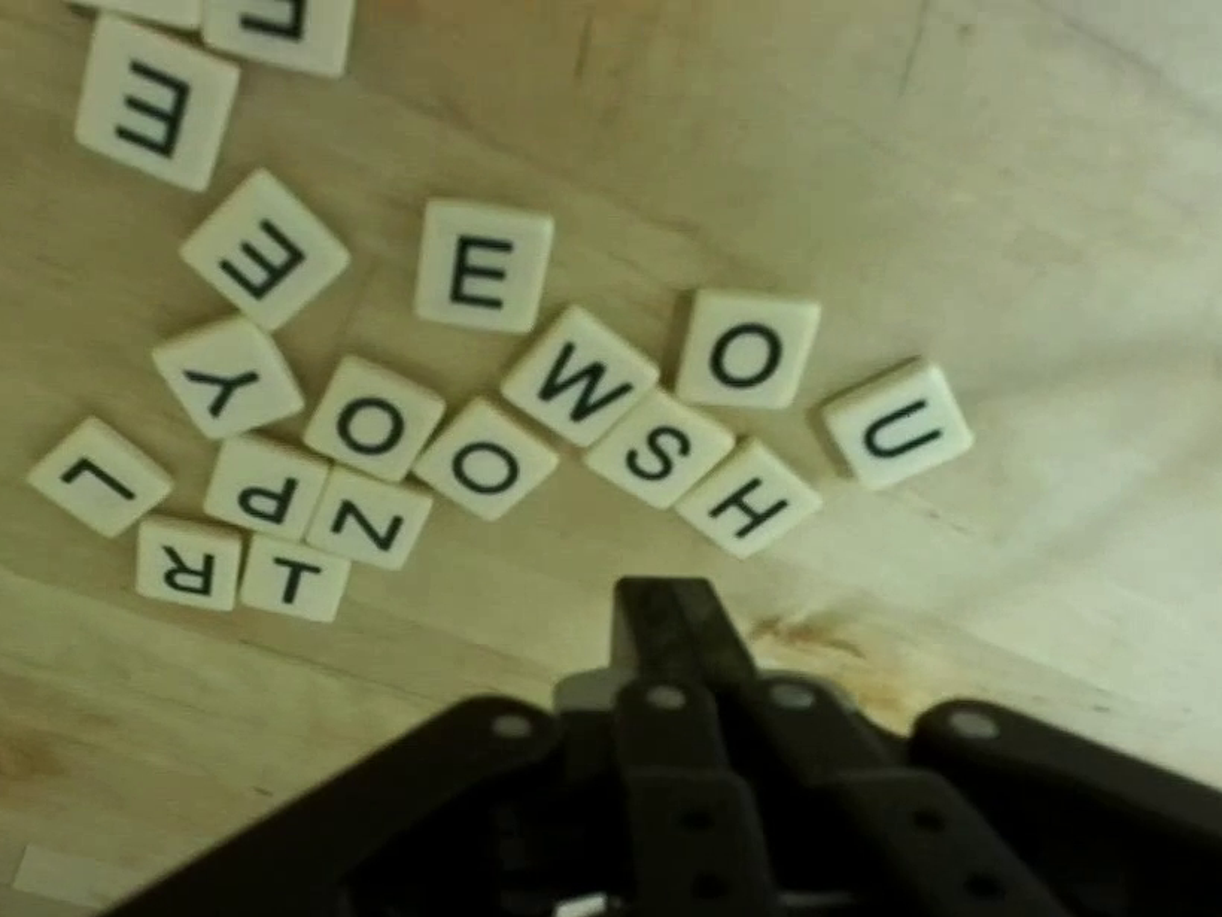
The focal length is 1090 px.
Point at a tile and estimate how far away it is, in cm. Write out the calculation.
Location: (483, 240)
Edge pixels: (421, 257), (545, 276)
Size in the image = sqrt((545 - 421)^2 + (276 - 257)^2) = 125 px
True size ≈ 1.8 cm
Depth = focal length * true size / size in the image = 1090 * 1.8 / 125 = 15.7 cm
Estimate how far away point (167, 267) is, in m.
0.167
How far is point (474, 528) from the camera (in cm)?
20.0
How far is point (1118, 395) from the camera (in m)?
0.176
